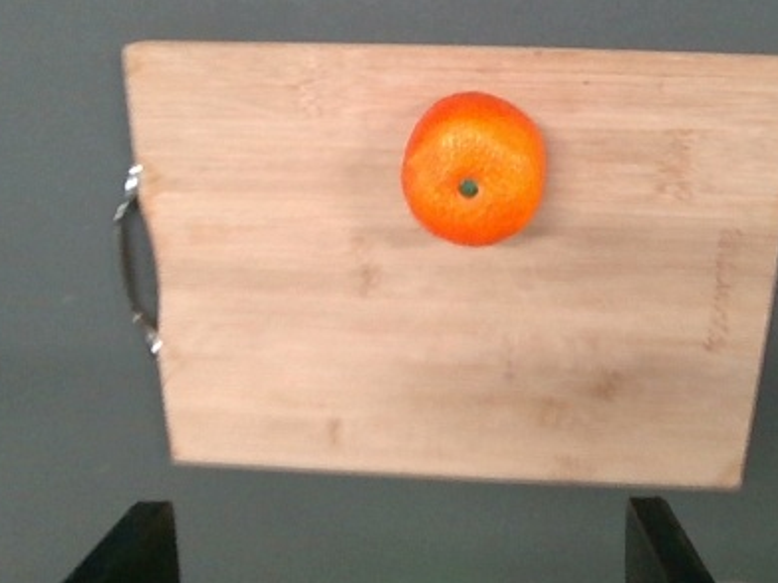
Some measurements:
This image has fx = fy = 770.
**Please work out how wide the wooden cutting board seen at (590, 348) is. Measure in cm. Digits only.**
32.4

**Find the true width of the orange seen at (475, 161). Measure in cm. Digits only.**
6.3

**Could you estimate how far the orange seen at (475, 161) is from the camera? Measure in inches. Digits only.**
12.9

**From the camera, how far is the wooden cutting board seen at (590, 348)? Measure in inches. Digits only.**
16.3

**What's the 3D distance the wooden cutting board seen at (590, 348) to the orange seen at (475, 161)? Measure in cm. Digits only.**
13.9

